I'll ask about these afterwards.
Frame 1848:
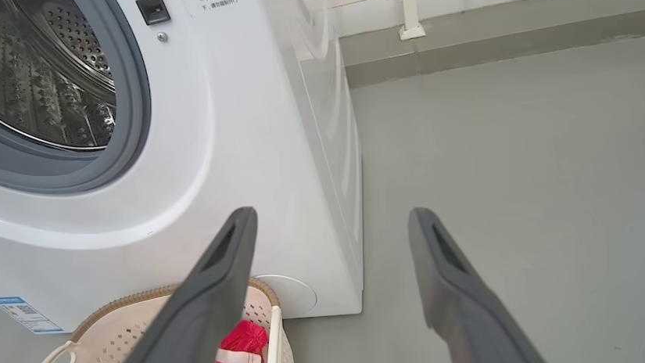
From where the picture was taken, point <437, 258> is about 84mm away.
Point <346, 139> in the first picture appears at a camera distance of 608mm.
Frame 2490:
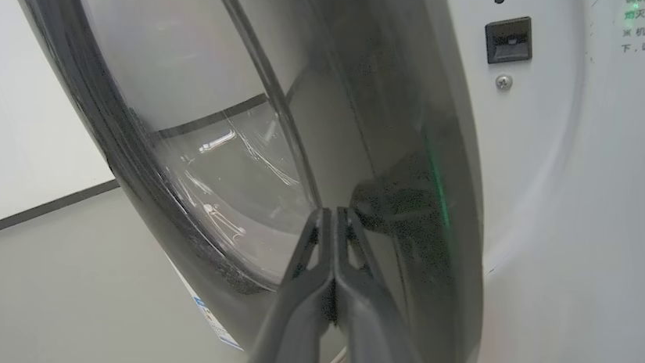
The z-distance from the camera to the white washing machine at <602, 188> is 185mm.
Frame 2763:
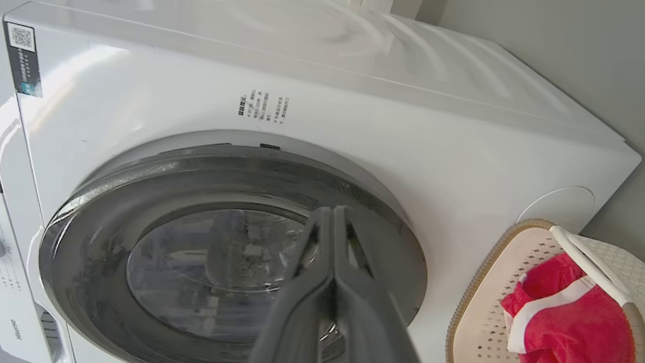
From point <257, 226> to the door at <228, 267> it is 96mm.
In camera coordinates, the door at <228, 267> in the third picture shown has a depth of 541mm.
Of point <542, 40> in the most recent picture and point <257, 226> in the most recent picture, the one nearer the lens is point <257, 226> in the most recent picture.
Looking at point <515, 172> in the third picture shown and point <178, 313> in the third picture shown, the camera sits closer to point <515, 172> in the third picture shown.
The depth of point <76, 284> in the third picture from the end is 535mm.
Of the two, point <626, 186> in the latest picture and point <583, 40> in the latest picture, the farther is point <583, 40> in the latest picture.
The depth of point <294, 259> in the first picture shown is 467mm.
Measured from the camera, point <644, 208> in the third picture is 442mm away.
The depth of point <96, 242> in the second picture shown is 1099mm.
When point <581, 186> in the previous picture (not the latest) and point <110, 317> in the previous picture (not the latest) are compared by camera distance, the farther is point <110, 317> in the previous picture (not the latest).
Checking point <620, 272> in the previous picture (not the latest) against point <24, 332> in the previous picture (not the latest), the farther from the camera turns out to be point <24, 332> in the previous picture (not the latest).
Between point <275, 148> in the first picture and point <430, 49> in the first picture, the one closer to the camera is point <275, 148> in the first picture.
